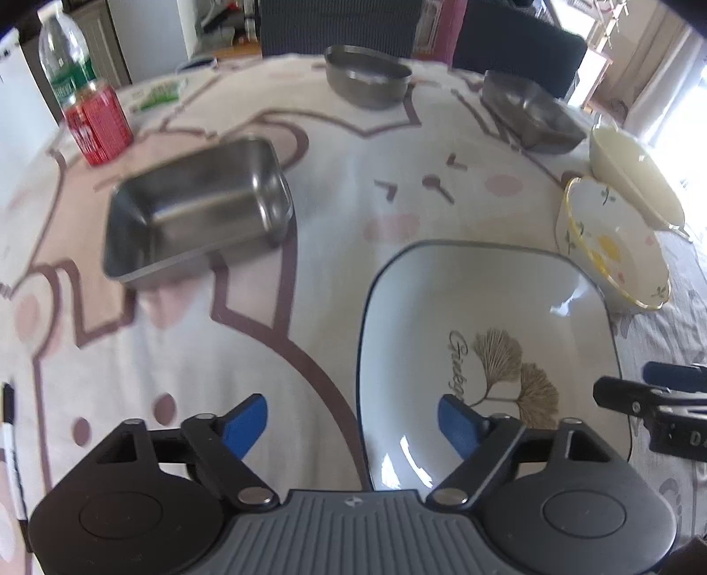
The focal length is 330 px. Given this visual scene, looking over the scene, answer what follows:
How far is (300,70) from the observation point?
1.134 ft

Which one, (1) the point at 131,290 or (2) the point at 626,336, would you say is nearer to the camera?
(1) the point at 131,290

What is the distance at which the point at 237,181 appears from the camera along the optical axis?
245 millimetres

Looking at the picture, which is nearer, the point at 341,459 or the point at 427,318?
the point at 427,318

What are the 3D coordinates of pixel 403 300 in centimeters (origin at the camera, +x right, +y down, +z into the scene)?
(2.4, -1.0, 15.4)

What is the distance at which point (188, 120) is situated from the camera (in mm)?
293

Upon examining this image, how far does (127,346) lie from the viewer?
19.6 centimetres

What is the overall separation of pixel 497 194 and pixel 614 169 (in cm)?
16.4

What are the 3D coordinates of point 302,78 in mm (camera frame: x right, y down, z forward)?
(-65, -316, 336)

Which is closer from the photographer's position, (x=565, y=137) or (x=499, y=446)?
(x=499, y=446)

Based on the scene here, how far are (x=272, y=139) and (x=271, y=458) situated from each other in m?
0.282

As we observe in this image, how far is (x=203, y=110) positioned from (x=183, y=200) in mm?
165

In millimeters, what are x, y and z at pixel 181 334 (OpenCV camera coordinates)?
(-116, 8, 204)

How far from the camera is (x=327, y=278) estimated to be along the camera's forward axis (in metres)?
0.228

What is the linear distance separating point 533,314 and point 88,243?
35.6cm

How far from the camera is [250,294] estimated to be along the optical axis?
219 millimetres

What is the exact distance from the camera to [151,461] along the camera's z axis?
0.065 metres

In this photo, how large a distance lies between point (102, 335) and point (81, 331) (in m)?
0.025

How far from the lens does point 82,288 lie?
209 mm

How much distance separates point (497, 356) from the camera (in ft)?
0.538

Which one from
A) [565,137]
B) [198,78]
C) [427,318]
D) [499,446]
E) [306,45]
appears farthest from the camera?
[306,45]

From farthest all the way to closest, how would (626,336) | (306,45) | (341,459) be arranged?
(306,45) > (626,336) > (341,459)

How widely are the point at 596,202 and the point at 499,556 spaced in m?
0.366
